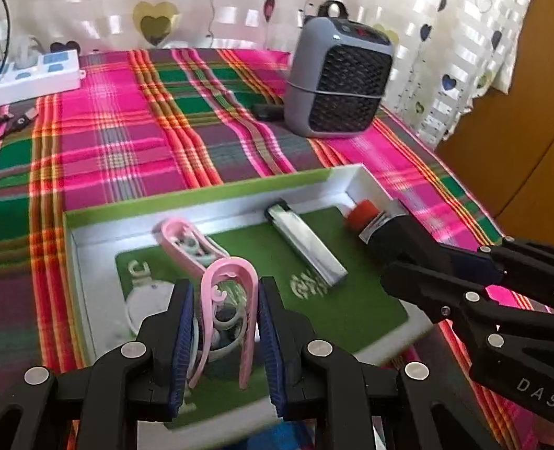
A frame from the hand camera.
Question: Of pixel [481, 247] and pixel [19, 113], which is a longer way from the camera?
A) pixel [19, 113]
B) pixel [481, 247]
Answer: A)

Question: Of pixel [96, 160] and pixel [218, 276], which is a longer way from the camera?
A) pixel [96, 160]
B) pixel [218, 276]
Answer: A)

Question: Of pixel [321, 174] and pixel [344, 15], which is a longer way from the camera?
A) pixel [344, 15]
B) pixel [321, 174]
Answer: A)

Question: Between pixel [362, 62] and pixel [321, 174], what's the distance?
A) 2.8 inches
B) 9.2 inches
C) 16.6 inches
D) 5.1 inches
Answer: D)

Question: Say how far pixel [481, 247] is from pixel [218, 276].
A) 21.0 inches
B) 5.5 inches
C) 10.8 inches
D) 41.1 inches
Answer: B)

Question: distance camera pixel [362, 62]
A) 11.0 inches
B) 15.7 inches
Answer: A)

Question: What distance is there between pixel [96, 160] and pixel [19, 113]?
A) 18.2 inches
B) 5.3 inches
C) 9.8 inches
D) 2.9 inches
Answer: B)

